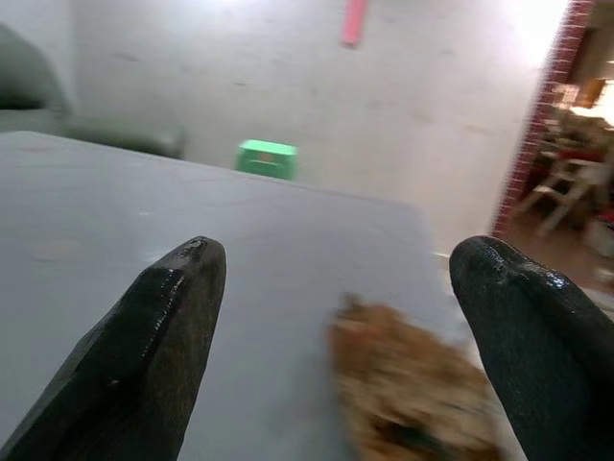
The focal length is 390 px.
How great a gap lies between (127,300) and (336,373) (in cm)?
23.2

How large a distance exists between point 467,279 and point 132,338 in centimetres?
7.3

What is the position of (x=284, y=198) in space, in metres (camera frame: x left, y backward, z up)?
(0.045, -0.787, 0.056)

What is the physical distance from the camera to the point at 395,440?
20.9 cm

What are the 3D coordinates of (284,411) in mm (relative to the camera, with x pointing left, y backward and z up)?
(14, -241, -115)

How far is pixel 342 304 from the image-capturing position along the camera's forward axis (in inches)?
14.26

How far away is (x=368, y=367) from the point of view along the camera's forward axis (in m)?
0.255

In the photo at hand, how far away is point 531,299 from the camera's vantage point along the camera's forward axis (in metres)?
0.071

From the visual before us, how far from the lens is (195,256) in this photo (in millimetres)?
82

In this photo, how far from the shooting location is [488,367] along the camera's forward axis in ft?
0.279

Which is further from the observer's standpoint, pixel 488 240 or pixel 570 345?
pixel 488 240

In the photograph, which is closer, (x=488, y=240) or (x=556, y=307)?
(x=556, y=307)

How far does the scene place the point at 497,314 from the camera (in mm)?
80

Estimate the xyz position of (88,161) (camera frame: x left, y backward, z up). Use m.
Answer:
(0.464, -0.825, 0.137)

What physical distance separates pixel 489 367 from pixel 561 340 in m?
0.024

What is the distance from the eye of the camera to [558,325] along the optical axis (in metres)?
0.065

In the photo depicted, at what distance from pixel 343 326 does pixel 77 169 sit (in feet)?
2.386

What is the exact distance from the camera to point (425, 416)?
222 millimetres
